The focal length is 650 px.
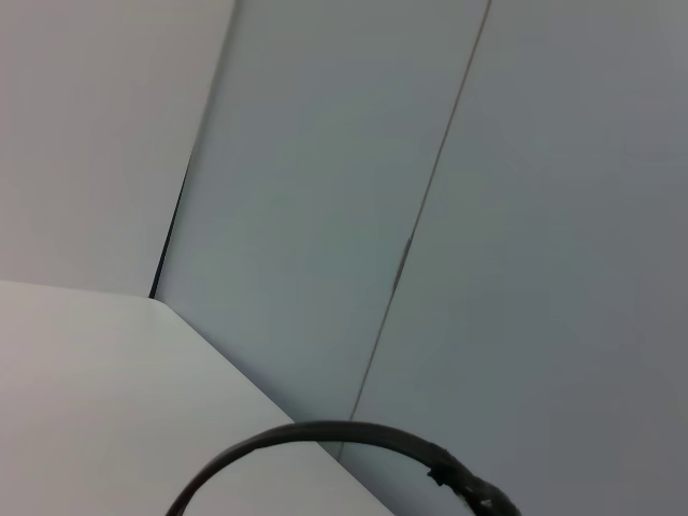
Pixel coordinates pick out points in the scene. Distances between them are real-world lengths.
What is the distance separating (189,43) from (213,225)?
0.693ft

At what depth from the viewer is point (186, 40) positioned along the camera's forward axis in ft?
2.479

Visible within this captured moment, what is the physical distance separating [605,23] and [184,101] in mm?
500

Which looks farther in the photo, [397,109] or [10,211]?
[10,211]

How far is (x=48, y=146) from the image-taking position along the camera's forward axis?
70.9 centimetres

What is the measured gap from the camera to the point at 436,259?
0.531 m

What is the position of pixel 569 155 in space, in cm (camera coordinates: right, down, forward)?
(15.1, -7.2, 45.4)

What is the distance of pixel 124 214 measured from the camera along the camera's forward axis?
0.787 meters

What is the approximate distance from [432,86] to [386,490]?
341 millimetres

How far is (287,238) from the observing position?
0.674 metres

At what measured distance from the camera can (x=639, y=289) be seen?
405 mm

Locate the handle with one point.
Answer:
(325, 431)

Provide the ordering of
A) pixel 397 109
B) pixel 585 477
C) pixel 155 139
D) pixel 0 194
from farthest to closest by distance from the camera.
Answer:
pixel 155 139
pixel 0 194
pixel 397 109
pixel 585 477

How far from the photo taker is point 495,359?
0.479 m

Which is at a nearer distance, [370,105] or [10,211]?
[370,105]

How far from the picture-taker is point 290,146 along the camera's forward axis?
2.247 feet

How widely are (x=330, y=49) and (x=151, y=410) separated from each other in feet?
1.254

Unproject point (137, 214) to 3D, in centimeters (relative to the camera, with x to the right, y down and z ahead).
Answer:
(-26.0, -5.5, 79.6)
